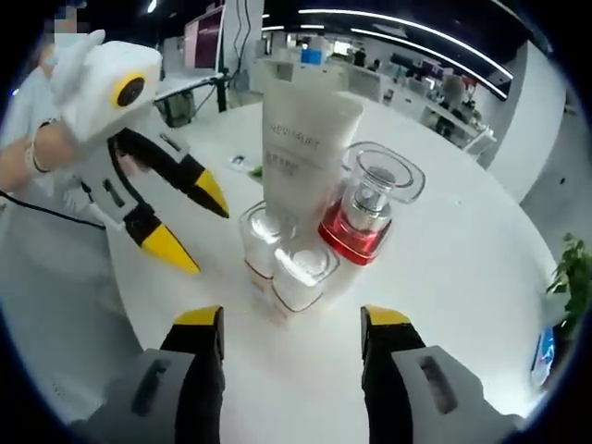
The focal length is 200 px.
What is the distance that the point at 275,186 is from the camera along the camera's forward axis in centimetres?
12.4

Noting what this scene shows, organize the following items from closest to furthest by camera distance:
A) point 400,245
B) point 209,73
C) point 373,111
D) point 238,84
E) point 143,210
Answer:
point 143,210 → point 400,245 → point 209,73 → point 373,111 → point 238,84

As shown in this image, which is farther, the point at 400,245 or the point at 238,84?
the point at 238,84

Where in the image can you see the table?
(462, 249)

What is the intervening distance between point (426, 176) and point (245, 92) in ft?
12.65

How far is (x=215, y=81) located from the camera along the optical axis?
0.44 metres

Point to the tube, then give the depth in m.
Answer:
(302, 153), 0.098 m

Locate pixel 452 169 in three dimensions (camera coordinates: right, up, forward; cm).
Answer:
(51.6, 17.3, 46.3)

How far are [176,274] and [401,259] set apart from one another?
297 millimetres

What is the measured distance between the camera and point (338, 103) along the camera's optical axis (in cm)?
7.2

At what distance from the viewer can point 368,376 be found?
2.55 inches

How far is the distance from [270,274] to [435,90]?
4.31 meters

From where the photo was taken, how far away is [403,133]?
57.3 centimetres

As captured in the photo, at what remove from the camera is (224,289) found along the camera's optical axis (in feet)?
0.65

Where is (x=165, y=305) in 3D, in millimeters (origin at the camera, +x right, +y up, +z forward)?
(-146, -95, 175)

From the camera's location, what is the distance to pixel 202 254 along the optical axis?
224mm

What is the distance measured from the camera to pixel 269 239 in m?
0.10

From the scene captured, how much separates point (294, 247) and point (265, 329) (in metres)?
0.12

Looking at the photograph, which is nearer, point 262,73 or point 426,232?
point 426,232
